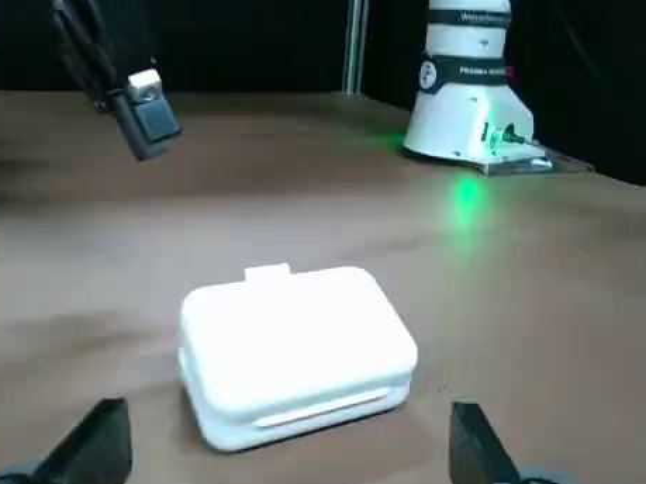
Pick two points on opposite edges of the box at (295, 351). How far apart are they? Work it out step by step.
Real size ≈ 8.9 cm
Edges: (272, 266), (317, 429)
Apparent size = sqrt((317 - 272)^2 + (429 - 266)^2) = 169 px
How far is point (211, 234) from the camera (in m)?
0.486
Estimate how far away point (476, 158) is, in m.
0.749
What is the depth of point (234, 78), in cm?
130.4
